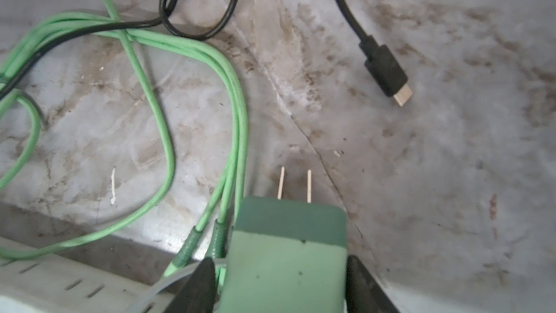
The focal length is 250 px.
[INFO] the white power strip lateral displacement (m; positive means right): -0.10
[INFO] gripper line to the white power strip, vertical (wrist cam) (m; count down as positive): 0.03
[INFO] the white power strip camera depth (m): 0.11
